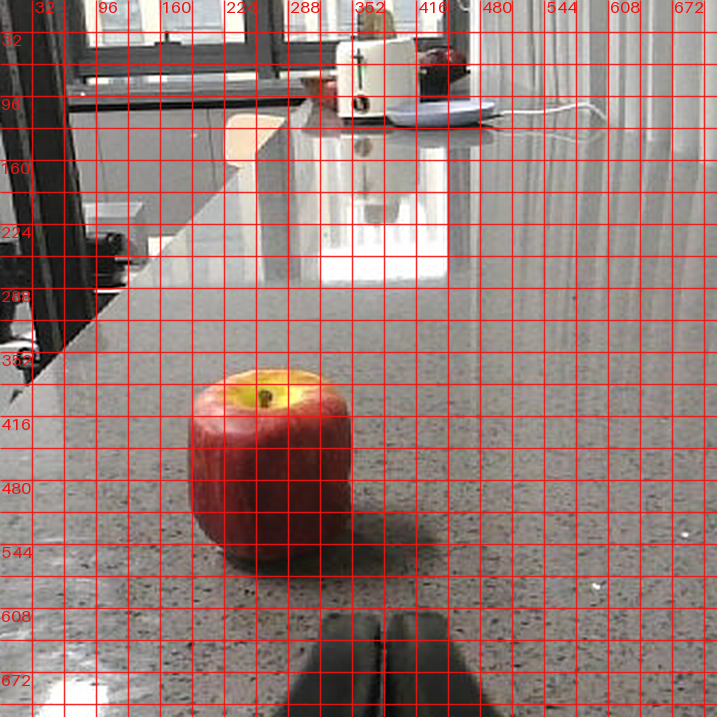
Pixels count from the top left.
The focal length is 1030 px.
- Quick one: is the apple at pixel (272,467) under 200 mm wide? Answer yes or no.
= Yes
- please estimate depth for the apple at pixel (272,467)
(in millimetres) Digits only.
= 380
